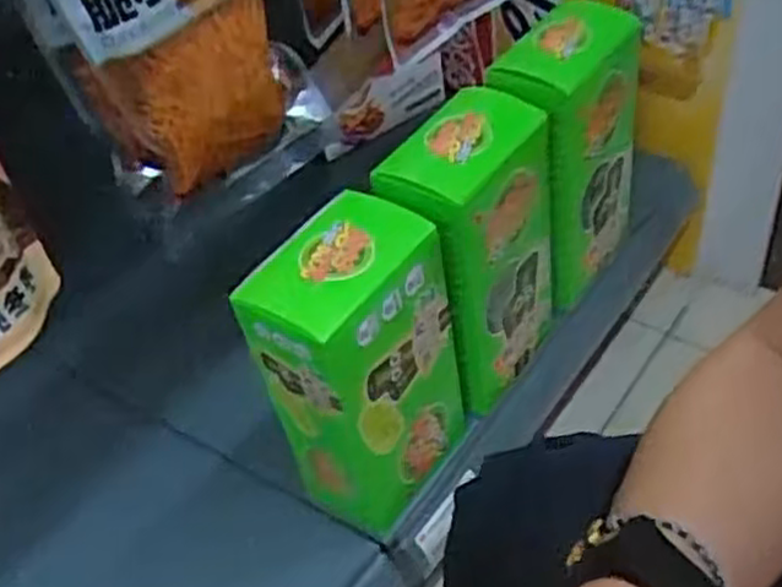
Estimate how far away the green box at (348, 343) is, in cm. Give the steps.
Edges: (302, 224), (411, 500)
Physical span ≈ 21.5 cm
Span in pixels = √((411 - 302)² + (500 - 224)²) = 297 px
Focal length ≈ 890 px
Distance from the camera = focal length · physical span / span in pixels = 890 · 21.5 / 297 = 64.4 cm
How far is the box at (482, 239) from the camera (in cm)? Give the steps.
Edges: (484, 87), (473, 414)
Physical span ≈ 26.1 cm
Span in pixels = √((484 - 473)² + (414 - 87)²) = 327 px
Distance from the camera = focal length · physical span / span in pixels = 890 · 26.1 / 327 = 71.0 cm
